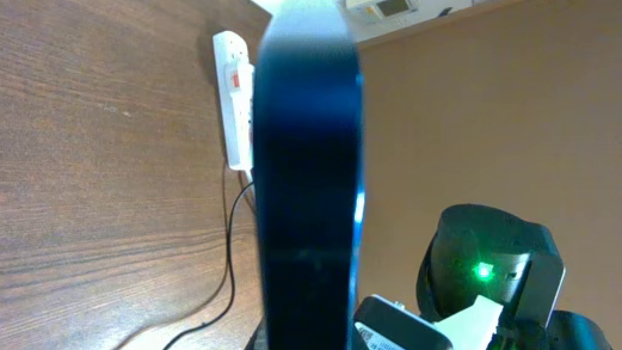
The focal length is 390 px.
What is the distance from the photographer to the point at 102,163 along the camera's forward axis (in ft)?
1.260

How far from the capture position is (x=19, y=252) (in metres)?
0.305

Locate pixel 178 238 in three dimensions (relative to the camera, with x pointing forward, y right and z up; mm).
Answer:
(461, -158, -76)

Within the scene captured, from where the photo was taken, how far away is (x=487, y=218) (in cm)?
24.3

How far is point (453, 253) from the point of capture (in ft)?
0.732

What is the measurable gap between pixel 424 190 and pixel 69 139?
0.711 metres

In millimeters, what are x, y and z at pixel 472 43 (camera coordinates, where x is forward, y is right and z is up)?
(856, 354, 288)

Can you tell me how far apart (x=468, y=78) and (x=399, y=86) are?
0.152 meters

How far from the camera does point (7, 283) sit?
294 mm

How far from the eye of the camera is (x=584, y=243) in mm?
743

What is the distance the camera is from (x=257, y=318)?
58.0 cm

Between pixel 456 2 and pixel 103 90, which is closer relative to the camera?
pixel 103 90

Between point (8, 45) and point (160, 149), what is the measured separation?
0.172 m

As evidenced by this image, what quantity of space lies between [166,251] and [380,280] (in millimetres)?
595

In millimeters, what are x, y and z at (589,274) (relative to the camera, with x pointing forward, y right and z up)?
(735, 535, -191)

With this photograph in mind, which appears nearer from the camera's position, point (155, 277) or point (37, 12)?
point (37, 12)

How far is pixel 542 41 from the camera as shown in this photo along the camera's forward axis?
2.612 feet

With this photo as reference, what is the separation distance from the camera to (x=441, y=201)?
33.85 inches

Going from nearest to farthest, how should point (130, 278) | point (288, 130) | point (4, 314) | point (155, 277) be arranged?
point (288, 130), point (4, 314), point (130, 278), point (155, 277)

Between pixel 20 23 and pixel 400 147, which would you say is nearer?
pixel 20 23

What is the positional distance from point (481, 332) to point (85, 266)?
340mm

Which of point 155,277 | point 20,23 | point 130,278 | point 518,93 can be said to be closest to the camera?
point 20,23

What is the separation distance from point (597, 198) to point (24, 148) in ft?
2.943
